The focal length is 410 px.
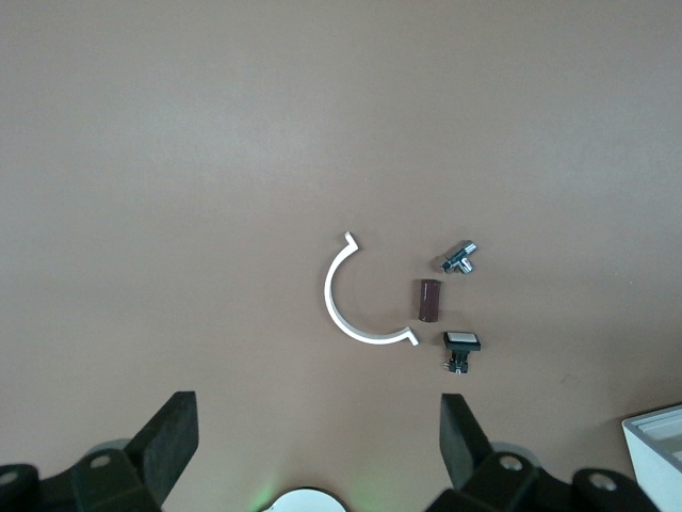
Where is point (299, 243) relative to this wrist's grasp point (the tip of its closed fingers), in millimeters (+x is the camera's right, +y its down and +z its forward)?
(-58, -88, 470)

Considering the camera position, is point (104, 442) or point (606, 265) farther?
point (104, 442)

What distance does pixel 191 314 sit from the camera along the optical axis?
26.06 inches

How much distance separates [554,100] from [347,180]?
315 mm

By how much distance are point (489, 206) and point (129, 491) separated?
0.597 m

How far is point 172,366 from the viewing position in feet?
2.225

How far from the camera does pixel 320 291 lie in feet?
2.115

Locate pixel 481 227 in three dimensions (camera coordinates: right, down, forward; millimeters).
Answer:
(204, -49, 616)

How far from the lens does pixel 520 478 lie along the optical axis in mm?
99

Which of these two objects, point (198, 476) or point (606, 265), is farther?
point (198, 476)

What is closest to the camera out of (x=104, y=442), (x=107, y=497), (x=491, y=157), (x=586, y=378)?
(x=107, y=497)

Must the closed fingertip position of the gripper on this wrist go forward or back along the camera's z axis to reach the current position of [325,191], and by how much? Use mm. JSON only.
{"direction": "forward", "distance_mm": 456}

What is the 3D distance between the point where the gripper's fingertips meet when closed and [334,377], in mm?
517

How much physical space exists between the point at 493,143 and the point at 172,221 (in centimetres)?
49.8

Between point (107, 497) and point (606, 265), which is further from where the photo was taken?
point (606, 265)

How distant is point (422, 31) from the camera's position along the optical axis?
1.895ft

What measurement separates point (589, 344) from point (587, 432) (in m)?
0.150

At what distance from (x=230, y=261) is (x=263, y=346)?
14.5cm

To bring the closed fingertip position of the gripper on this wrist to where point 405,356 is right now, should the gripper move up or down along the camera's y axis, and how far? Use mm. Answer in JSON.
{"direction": "down", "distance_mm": 90}

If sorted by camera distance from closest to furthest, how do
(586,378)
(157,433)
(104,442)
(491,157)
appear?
(157,433) < (491,157) < (586,378) < (104,442)

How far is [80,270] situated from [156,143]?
24.2cm

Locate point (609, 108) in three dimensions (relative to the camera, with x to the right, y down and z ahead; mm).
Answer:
(375, -216, 580)

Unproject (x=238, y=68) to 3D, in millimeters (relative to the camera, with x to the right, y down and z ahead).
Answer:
(-155, -279, 599)

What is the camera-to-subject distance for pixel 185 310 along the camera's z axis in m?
0.662

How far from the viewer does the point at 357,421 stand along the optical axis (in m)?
0.676

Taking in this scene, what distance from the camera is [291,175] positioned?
61.9 cm

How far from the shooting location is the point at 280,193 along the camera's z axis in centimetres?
62.4
